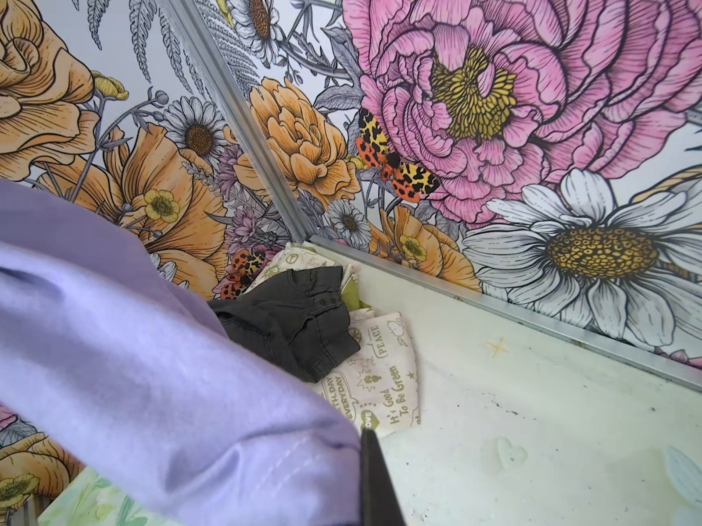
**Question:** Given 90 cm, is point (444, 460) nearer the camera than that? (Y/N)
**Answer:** Y

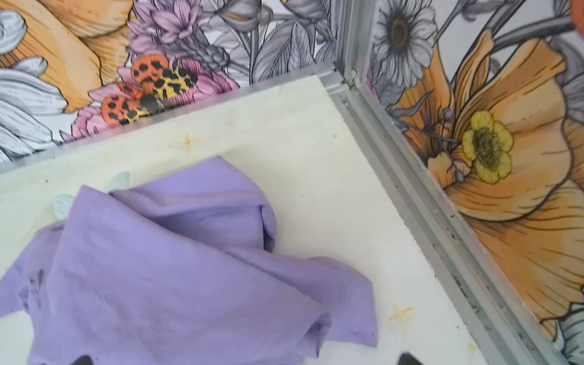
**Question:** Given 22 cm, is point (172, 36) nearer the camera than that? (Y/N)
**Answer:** N

